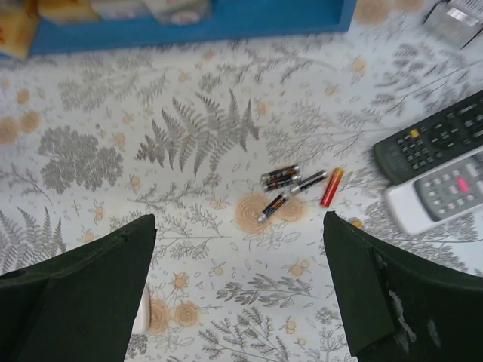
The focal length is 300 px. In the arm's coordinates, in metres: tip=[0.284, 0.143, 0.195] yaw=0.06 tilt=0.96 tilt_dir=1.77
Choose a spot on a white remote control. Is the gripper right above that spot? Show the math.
White remote control: at (447, 192)
Going straight down, the gripper lands at: (272, 213)
Gap right in the image ≈ 0.171 m
Gap up in the image ≈ 0.022 m
Image right, in the arm's axes = (cos(yaw), sin(yaw)) = (cos(0.06), sin(0.06)) = (0.998, 0.060)
Image up, in the arm's axes = (-sin(yaw), cos(yaw)) = (-0.060, 0.998)
Move = gap right * image right + gap up * image up = 0.171 * (0.998, 0.060) + 0.022 * (-0.060, 0.998) = (0.169, 0.032) m
Goal = tip + move = (0.284, 0.143) + (0.169, 0.032) = (0.453, 0.175) m
Length of the move = sqrt(0.169^2 + 0.032^2) = 0.172 m
Lined up (within 0.02 m)? 0.172 >= 0.02, so no
